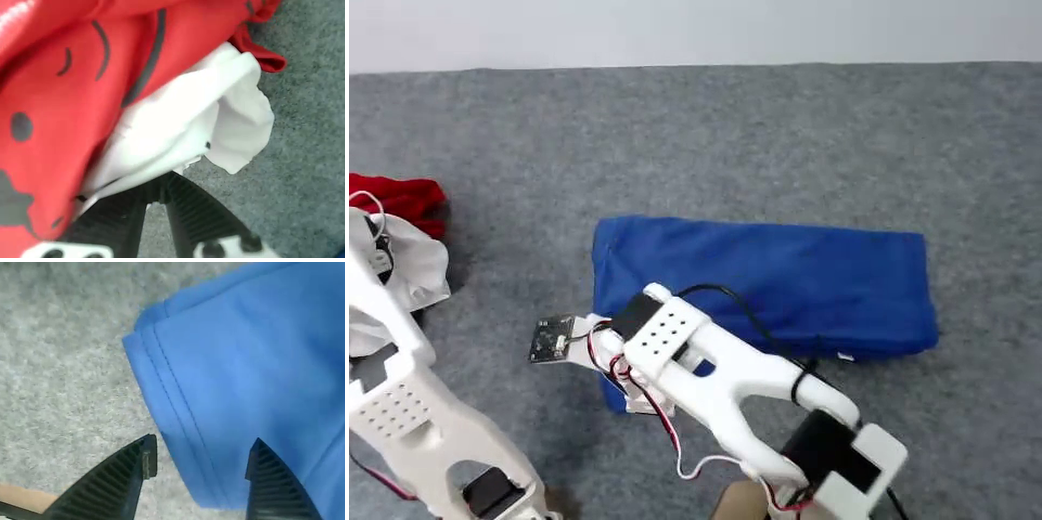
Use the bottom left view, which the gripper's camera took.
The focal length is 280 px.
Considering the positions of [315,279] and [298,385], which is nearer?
[315,279]

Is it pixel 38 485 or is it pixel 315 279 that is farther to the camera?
pixel 38 485

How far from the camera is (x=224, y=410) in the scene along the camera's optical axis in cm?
14.6

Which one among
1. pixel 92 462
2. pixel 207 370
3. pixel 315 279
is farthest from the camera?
pixel 92 462

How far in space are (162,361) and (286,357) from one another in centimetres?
5.9

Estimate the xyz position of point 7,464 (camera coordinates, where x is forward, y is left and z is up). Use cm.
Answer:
(16.3, 9.6, -4.3)

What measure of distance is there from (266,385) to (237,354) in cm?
2.3

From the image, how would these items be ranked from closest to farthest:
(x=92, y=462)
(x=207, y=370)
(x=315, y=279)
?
(x=315, y=279), (x=207, y=370), (x=92, y=462)

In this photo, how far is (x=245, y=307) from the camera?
0.401 ft

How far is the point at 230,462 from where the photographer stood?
0.531 ft

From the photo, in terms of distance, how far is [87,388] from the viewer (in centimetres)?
14.2

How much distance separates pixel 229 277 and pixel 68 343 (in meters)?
0.077

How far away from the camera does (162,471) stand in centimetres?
16.8

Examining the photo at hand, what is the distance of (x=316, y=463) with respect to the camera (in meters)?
0.149

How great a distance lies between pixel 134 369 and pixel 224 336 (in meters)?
0.046

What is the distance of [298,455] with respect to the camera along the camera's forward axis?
0.148 m

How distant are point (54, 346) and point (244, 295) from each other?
8.8 cm

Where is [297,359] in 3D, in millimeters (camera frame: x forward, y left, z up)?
(132, -59, 15)

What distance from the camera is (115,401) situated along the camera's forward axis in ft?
0.479

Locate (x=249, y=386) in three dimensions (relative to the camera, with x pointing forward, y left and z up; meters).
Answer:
(0.139, -0.039, 0.002)

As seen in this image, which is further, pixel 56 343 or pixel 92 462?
pixel 92 462

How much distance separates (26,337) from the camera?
0.127 m
